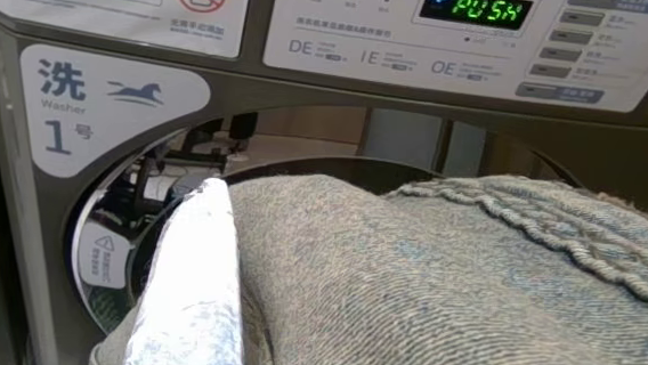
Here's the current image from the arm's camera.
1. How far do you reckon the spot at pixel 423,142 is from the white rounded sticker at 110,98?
Straight line: 256 millimeters.
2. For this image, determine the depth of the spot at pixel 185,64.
I'd estimate 552 millimeters.
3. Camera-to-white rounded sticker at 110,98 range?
Roughly 578 millimeters.
